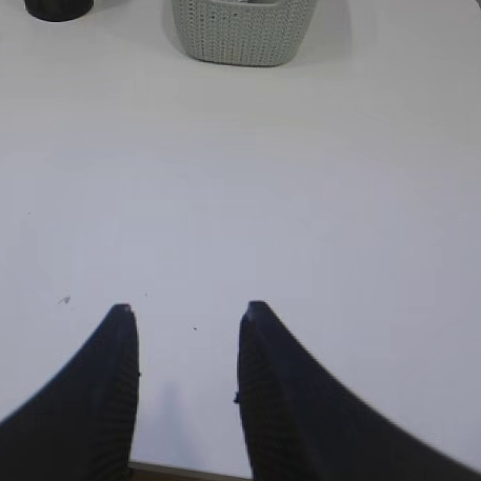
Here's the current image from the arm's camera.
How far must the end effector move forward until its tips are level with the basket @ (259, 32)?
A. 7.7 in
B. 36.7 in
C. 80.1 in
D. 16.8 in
D.
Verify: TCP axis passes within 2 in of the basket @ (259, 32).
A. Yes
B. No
B.
